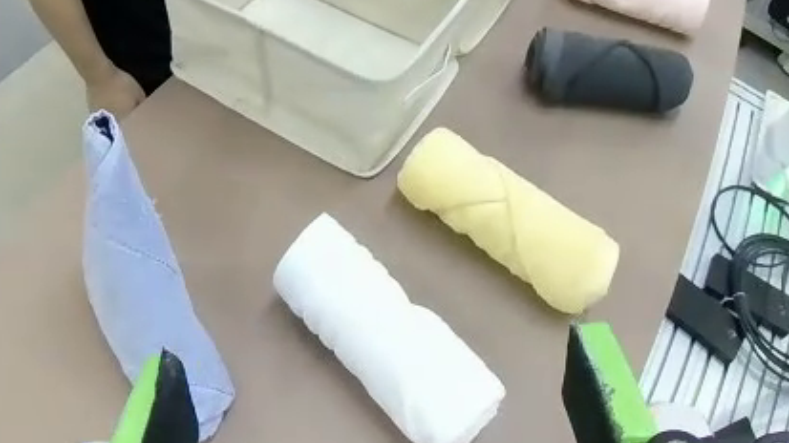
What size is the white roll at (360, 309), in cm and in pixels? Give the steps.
True size ≈ 21.5 cm
Edges: (295, 241), (476, 432)
Size in the image = √((476 − 295)² + (432 − 241)²) = 263 px
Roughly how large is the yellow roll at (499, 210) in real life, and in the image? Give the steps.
True size ≈ 22.3 cm
Edges: (414, 148), (607, 289)
Size in the image = √((607 − 414)² + (289 − 148)²) = 239 px
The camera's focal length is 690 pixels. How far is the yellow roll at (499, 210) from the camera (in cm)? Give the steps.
Distance from the camera = focal length × true size / size in the image = 690 × 22.3 / 239 = 64.4 cm
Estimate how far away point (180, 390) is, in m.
0.129
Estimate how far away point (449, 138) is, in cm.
65.7
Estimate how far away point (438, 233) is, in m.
0.674
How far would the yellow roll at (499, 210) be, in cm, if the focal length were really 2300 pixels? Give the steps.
Distance from the camera = focal length × true size / size in the image = 2300 × 22.3 / 239 = 214.6 cm
